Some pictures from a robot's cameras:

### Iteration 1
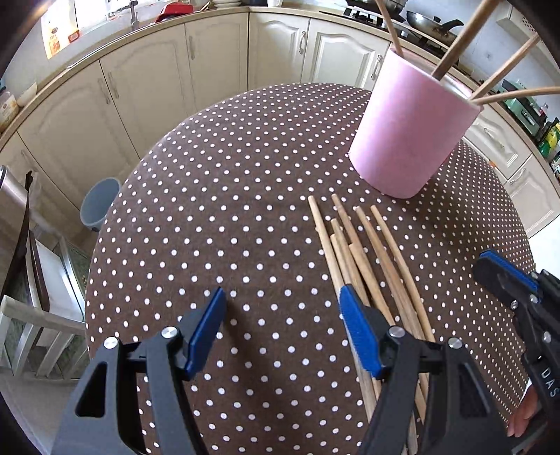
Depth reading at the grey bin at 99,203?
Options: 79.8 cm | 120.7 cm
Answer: 79.8 cm
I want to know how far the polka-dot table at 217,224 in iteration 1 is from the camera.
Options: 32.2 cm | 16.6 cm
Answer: 16.6 cm

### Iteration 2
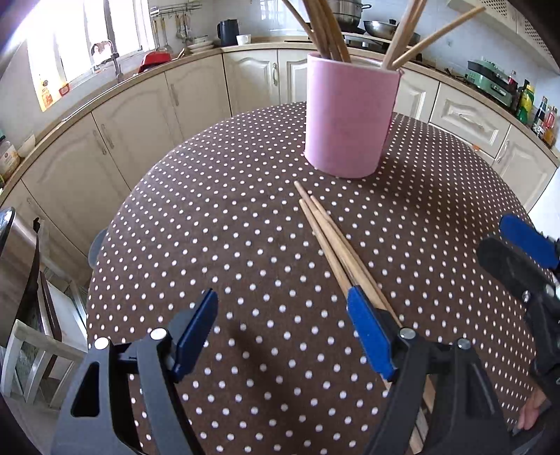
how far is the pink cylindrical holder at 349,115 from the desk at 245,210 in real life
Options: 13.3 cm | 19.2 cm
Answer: 13.3 cm
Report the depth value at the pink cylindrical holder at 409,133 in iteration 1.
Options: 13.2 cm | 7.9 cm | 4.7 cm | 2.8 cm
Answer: 13.2 cm
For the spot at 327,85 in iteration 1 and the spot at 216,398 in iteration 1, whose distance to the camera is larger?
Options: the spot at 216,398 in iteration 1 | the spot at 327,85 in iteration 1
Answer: the spot at 327,85 in iteration 1
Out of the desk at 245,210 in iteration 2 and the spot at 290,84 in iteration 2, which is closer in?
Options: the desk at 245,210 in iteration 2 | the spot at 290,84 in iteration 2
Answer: the desk at 245,210 in iteration 2
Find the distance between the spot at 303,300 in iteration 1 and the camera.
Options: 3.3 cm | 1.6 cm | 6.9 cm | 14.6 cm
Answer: 14.6 cm
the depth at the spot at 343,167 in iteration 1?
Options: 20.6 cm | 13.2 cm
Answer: 20.6 cm
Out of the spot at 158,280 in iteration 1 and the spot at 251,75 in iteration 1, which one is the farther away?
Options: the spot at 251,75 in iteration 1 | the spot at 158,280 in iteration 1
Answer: the spot at 251,75 in iteration 1
